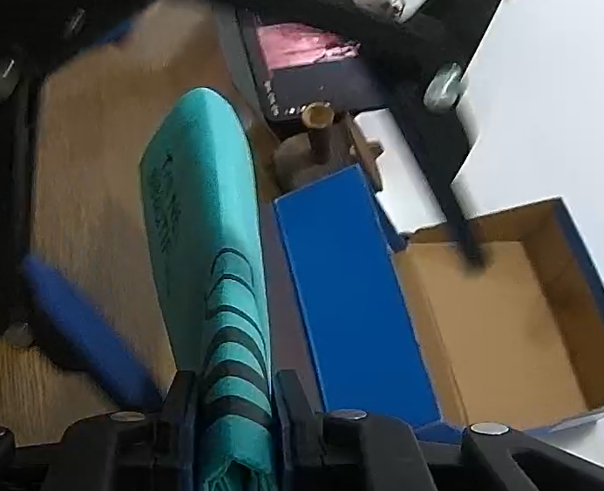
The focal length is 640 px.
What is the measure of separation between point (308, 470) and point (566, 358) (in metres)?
0.796

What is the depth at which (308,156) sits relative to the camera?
2.429 ft

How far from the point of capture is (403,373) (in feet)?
1.838

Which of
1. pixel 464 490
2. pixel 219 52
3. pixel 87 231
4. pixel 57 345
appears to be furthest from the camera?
pixel 219 52

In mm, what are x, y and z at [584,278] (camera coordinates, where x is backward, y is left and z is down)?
(-801, -371, 44)

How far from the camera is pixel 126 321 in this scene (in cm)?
33.1

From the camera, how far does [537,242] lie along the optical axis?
0.884 m

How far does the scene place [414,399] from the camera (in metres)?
0.545

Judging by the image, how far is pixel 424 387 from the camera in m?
0.547

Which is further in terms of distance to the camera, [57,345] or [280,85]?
[280,85]

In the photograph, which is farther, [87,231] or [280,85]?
[280,85]

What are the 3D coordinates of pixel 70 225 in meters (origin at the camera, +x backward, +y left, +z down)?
(-0.316, 0.116, -0.010)

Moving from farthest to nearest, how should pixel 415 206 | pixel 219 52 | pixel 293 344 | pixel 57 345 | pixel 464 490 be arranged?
pixel 415 206 → pixel 219 52 → pixel 293 344 → pixel 57 345 → pixel 464 490

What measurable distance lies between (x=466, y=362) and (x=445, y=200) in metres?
0.657

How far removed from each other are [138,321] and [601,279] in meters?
0.719

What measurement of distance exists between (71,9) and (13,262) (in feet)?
0.168

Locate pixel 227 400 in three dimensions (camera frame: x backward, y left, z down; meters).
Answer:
(-0.118, 0.014, 0.029)

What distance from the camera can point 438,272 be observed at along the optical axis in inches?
33.05

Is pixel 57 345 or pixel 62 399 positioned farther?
pixel 62 399

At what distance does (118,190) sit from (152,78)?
6.66 inches

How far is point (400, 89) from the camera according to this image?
0.145 meters

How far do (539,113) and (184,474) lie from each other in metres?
1.022

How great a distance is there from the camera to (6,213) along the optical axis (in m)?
0.117
